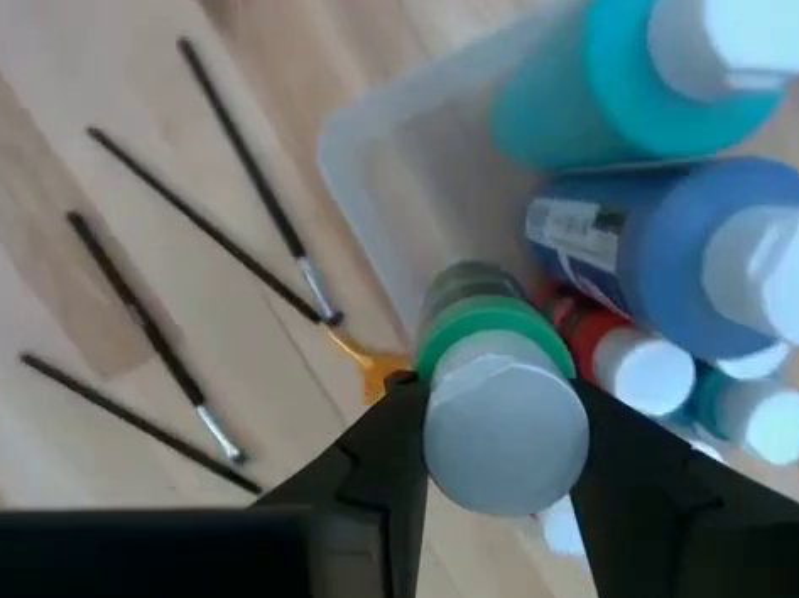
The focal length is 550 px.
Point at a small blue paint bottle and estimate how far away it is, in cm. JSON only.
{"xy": [706, 247], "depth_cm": 12.4}
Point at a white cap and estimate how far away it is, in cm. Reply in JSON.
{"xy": [796, 264], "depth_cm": 10.4}
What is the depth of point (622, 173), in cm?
16.5
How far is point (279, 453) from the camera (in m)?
0.278
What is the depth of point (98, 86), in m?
0.236
